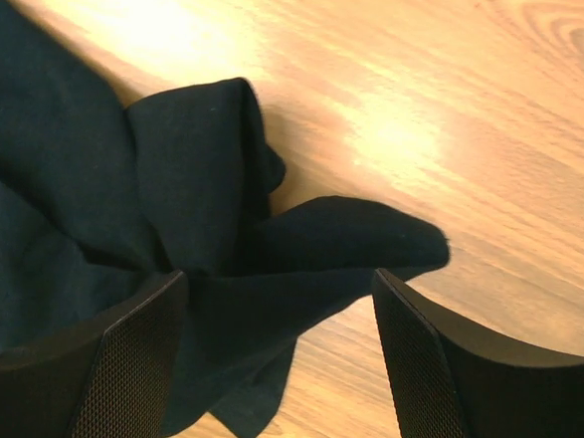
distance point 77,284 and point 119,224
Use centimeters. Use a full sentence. From point 77,284 to point 119,224 it is 3 centimetres.
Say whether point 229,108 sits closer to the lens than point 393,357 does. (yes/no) No
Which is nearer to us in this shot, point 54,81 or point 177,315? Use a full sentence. Of point 54,81 and point 177,315, the shallower in depth is point 177,315.
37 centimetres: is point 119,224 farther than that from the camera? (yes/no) No
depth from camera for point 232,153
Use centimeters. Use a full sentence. Looking through the camera, point 232,153 is about 17 centimetres away.
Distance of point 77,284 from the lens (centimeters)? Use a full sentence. The distance from the camera to point 77,284 is 17 centimetres.
